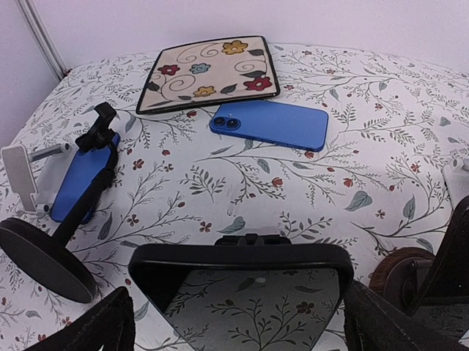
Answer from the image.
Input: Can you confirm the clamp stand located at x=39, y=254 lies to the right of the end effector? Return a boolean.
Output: False
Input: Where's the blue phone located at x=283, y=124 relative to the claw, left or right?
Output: Right
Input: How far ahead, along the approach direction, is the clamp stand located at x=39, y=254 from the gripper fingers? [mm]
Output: 42 millimeters
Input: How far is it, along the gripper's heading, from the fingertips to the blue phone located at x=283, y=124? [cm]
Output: 23.6 centimeters
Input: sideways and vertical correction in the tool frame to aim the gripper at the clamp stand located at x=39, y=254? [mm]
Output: Left by 149 millimeters, down by 29 millimeters
